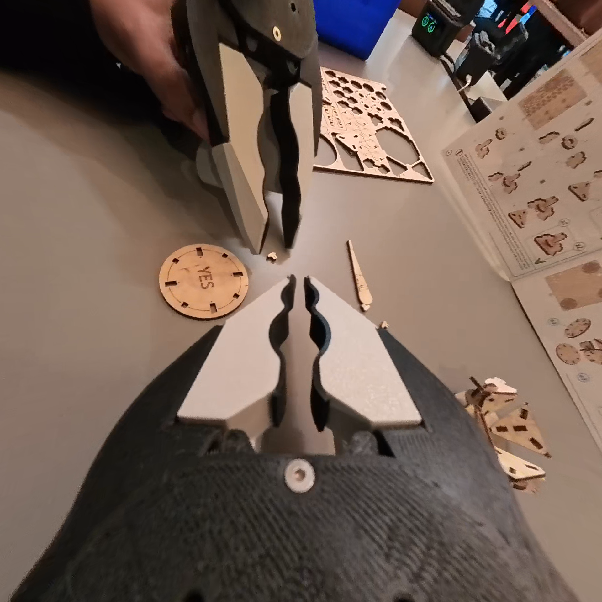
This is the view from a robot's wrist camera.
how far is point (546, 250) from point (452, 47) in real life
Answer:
~61.8 centimetres
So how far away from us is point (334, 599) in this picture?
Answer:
~3.7 centimetres
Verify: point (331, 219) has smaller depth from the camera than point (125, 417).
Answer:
No
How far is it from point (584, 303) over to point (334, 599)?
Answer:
~32.5 centimetres
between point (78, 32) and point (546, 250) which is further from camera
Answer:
Point (546, 250)
